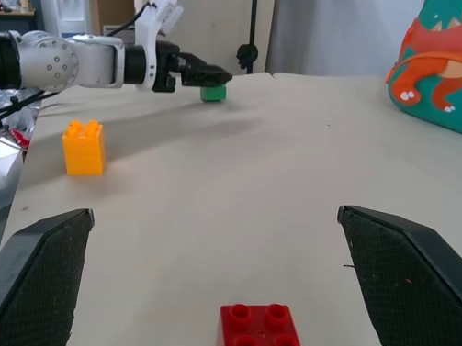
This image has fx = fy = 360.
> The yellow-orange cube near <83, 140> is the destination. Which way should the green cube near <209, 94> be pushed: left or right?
Left.
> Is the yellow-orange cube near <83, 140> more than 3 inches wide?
No.
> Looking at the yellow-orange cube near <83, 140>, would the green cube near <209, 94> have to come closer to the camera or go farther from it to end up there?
Closer.
